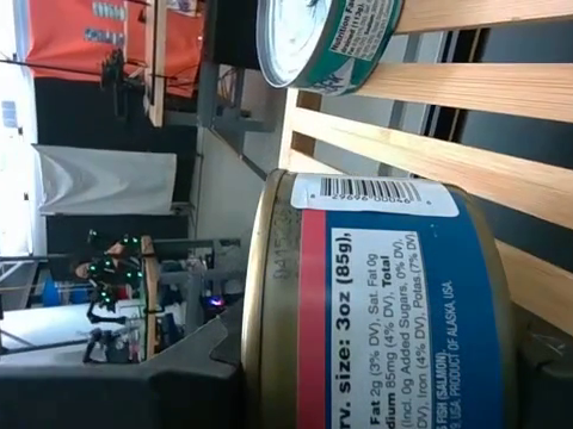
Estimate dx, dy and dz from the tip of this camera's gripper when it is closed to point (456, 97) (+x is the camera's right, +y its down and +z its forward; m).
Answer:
(0.037, -0.061, 0.021)

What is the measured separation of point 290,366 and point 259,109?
3.30m

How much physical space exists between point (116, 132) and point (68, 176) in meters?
0.77

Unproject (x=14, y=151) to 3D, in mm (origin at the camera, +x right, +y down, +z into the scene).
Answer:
(-2814, -654, 4328)

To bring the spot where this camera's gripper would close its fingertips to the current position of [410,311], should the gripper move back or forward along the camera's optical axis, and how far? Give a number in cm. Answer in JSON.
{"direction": "back", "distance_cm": 4.7}

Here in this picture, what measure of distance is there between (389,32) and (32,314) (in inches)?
191.52

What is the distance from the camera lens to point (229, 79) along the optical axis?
297.6 centimetres

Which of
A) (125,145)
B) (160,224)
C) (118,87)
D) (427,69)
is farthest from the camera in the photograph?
(160,224)

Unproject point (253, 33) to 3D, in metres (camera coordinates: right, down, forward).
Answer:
(-0.191, -1.095, 2.375)

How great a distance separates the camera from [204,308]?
319.8cm

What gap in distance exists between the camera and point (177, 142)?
195.30 inches

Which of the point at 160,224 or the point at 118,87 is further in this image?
the point at 160,224

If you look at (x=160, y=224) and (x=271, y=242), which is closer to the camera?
(x=271, y=242)

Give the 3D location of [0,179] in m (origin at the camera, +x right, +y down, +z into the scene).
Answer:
(-3.026, -0.374, 4.433)

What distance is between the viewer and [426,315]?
0.06 m

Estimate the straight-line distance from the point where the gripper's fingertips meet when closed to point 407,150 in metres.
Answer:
0.07

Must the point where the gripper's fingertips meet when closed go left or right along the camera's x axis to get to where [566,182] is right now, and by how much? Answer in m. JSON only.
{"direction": "right", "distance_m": 0.053}

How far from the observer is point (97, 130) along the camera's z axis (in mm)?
4396

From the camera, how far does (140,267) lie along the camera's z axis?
11.618ft

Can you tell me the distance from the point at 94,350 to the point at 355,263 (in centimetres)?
440.3

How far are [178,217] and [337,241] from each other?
19.338 feet

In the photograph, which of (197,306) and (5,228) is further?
(5,228)

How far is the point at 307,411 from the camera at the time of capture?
0.193ft

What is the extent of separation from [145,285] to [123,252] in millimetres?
583

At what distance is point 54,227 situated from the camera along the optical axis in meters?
5.04

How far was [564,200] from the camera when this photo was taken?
0.10 m

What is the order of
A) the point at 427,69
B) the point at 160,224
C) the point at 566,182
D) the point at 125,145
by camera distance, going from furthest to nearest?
the point at 160,224
the point at 125,145
the point at 427,69
the point at 566,182
